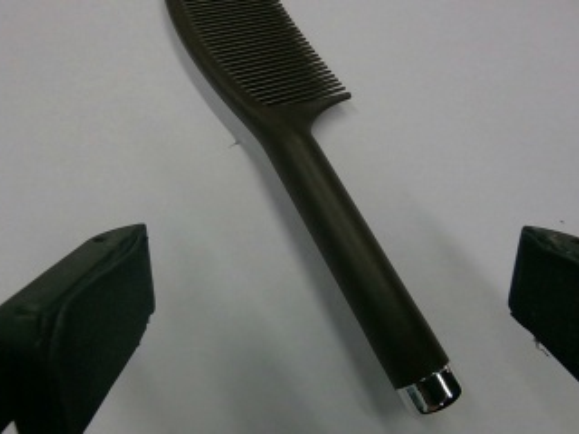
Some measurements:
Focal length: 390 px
1. Point (x=552, y=37) vs the comb seen at (x=341, y=225), which is nearer the lens?
the comb seen at (x=341, y=225)
2. distance camera point (x=263, y=194)
A rough figure will do.
roughly 15 cm
3. What is the distance between the camera and point (x=297, y=210)? A rough figure will do.
roughly 14 cm
4. Identify the one closer to the camera: point (x=140, y=391) or point (x=534, y=125).
point (x=140, y=391)
5. Report the point-to-point distance between point (x=552, y=37) and the comb seen at (x=341, y=225). A rough figure will do.
roughly 17 cm
6. Could you estimate how far point (x=29, y=154) is from the camera? A rough figure will do.
roughly 15 cm
7. Tell me the distance between the camera and point (x=342, y=270). A rough figure will do.
roughly 13 cm
